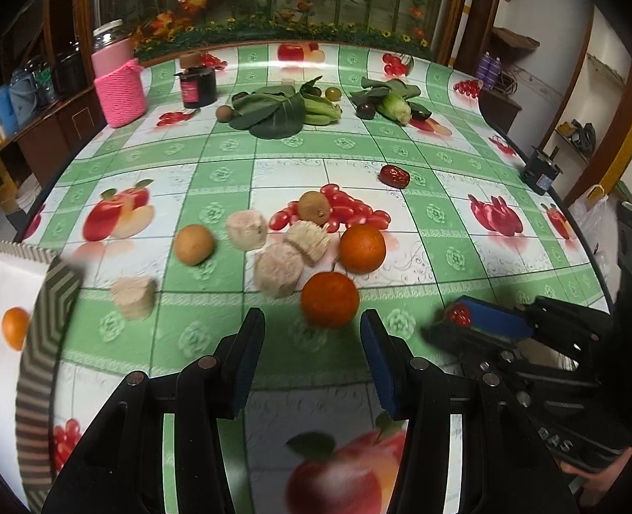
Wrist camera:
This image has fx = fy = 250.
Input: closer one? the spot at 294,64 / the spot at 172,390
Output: The spot at 172,390.
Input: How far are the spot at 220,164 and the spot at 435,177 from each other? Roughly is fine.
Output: 0.23 m.
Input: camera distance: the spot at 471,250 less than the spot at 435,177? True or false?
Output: True.
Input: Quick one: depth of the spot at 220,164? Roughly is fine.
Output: 0.22 m.
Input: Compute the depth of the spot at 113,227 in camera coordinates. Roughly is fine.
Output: 0.17 m.
